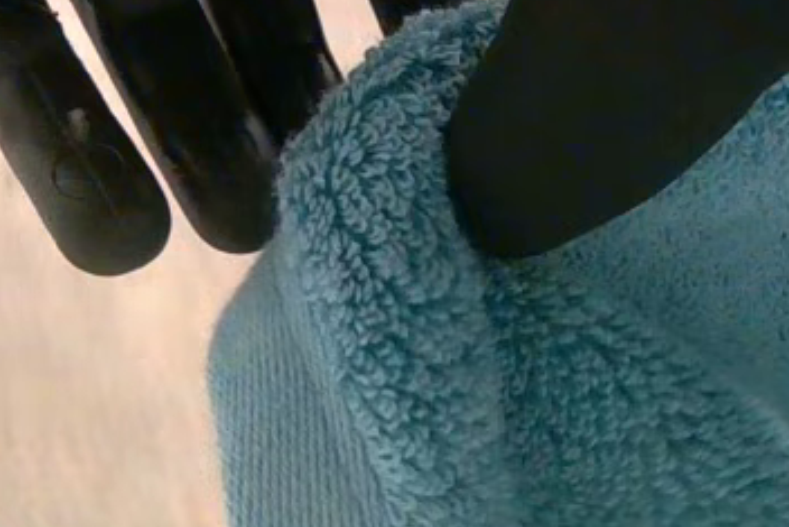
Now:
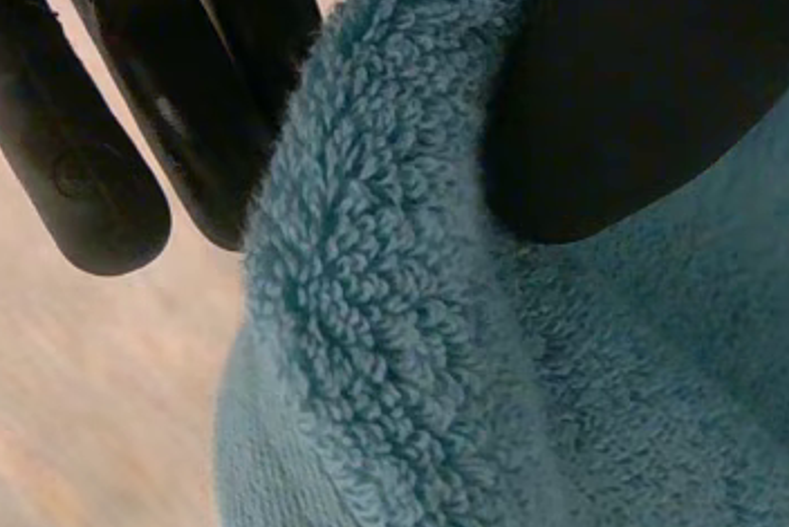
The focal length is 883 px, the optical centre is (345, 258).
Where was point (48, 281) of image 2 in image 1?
[99, 408]
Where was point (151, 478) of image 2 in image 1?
out of view
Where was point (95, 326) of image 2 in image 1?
[135, 473]
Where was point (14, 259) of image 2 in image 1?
[70, 374]
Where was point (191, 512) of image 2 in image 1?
out of view
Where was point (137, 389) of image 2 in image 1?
out of view
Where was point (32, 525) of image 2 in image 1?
out of view
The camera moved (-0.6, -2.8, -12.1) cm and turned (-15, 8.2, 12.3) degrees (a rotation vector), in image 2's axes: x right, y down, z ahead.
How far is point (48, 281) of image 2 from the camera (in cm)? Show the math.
Same point in image 1: (99, 408)
Lens distortion: small
Corrected for the turn = (99, 408) rotated by (15, -8.2, -12.3) degrees = (-23, 243)
Parallax in x = -23 − 48 = -71 px
Pixels from centre = -23 − 345 = -368 px
Depth = (focal length × move right − pixels from centre × move ahead) ÷ parallax = (883 × (-0.6) − (-368) × (-12.1)) ÷ (-71) = (-529.8 − 4452.8) ÷ (-71) = -4982.6 ÷ (-71) = 70.2 cm
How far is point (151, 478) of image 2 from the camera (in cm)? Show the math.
Same point in image 1: out of view, so can't triangulate
Depth by eye ≈ 68.6 cm
